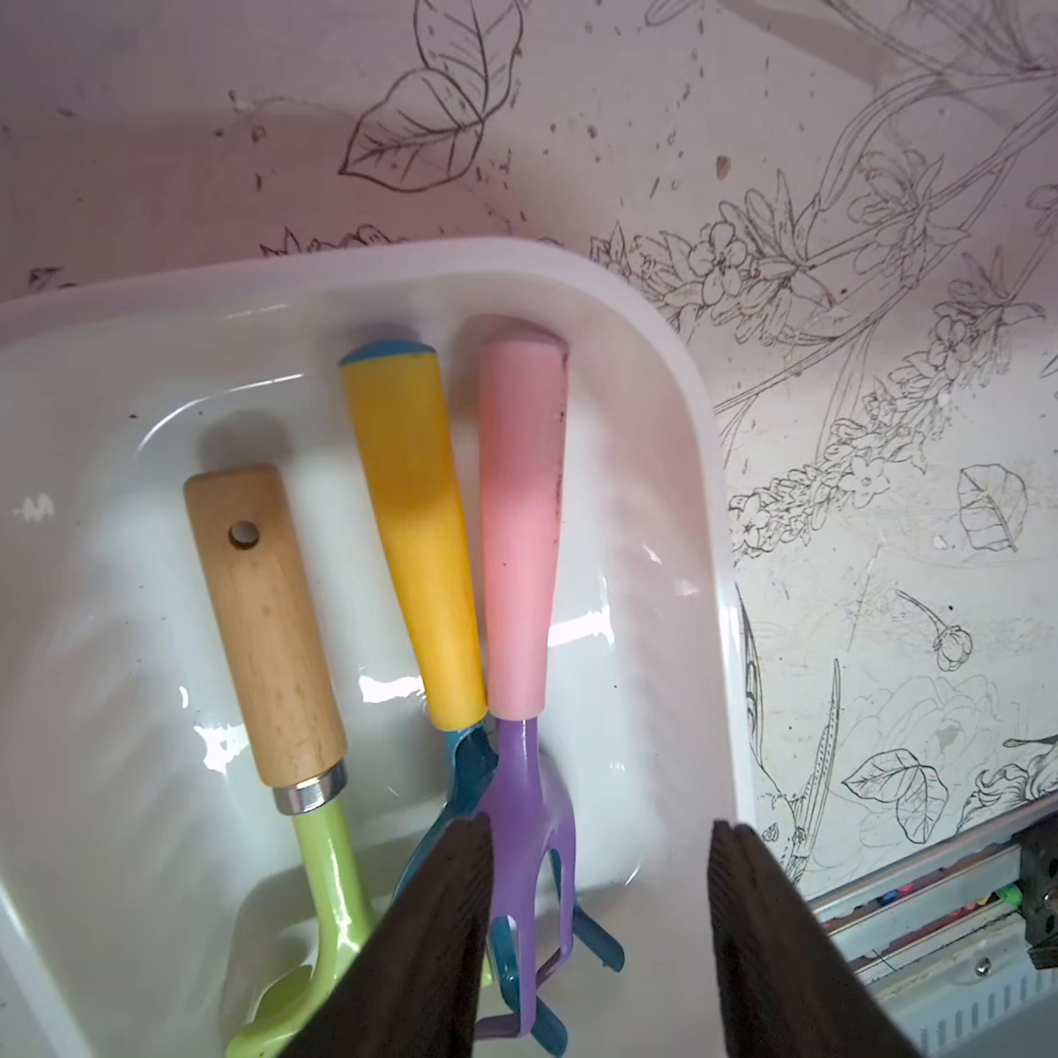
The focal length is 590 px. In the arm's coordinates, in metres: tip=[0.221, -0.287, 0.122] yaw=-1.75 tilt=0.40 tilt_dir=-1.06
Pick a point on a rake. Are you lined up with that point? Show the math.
Rake: pixel (518, 549)
Where the gripper would land: (522, 654)
Offset right in the image ~ 0.000 m
Offset up in the image ~ 0.028 m
Image right, in the arm's axes = (cos(yaw), sin(yaw)) = (cos(-1.75), sin(-1.75)) = (-0.178, -0.984)
Image up, in the arm's axes = (-sin(yaw), cos(yaw)) = (0.984, -0.178)
Move = offset right * image right + offset up * image up = 0.000 * (-0.178, -0.984) + 0.028 * (0.984, -0.178) = (0.028, -0.005) m
New position = tip + move = (0.221, -0.287) + (0.028, -0.005) = (0.249, -0.292) m
Length of the move = sqrt(0.028**2 + (-0.005)**2) = 0.028 m
Lined up (within 0.02 m)? 0.028 >= 0.02, so no
